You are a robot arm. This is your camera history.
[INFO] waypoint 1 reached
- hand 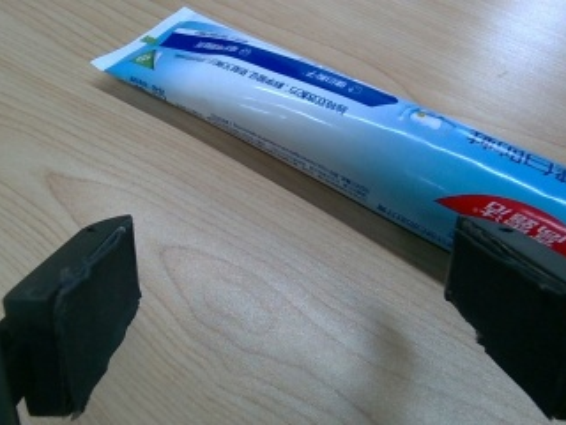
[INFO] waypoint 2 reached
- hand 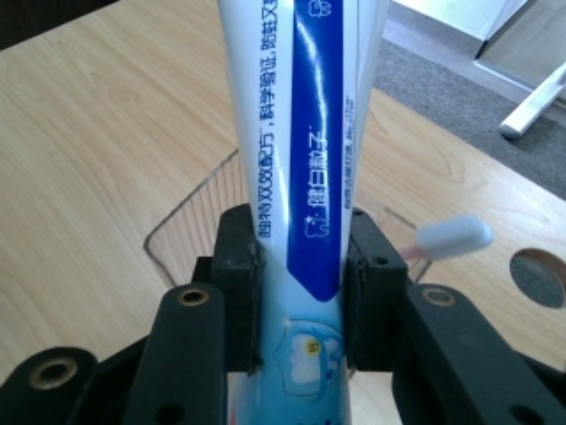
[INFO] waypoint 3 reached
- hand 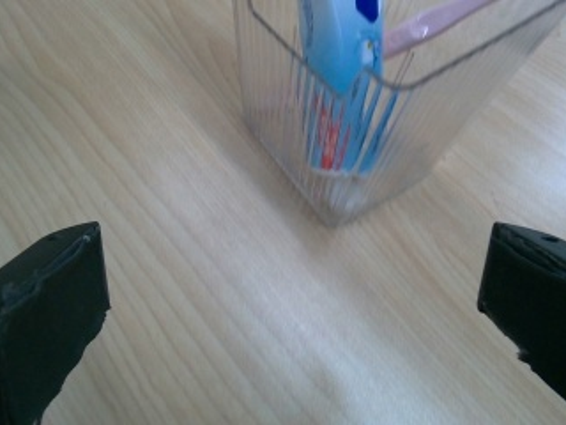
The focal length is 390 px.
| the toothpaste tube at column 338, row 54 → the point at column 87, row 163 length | 6in |
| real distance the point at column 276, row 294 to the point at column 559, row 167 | 8in |
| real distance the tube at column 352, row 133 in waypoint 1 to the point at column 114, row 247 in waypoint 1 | 3in |
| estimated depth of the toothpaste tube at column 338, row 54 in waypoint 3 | 7in |
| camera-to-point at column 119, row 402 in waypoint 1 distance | 4in |
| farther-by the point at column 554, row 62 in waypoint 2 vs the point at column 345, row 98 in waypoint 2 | 56in |
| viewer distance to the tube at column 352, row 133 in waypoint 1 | 5in |
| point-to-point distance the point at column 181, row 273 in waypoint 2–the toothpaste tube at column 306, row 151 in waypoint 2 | 9in |
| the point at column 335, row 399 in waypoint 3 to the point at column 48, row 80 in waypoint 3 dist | 11in |
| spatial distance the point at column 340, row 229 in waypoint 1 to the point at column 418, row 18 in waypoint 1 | 6in |
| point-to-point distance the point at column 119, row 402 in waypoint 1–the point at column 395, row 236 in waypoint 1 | 4in |
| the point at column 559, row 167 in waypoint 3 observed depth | 10in |
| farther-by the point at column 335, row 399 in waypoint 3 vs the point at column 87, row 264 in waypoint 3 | 4in |
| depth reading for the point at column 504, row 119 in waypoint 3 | 10in |
